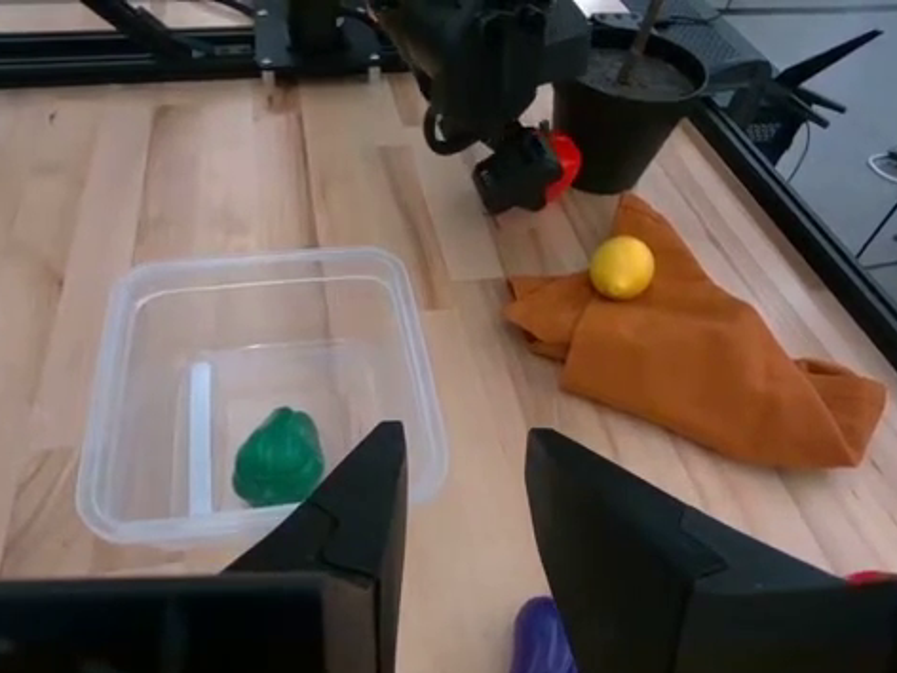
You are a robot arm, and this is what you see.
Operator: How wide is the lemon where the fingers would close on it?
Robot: 44mm
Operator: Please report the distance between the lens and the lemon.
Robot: 429mm
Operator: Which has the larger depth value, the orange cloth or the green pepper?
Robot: The orange cloth
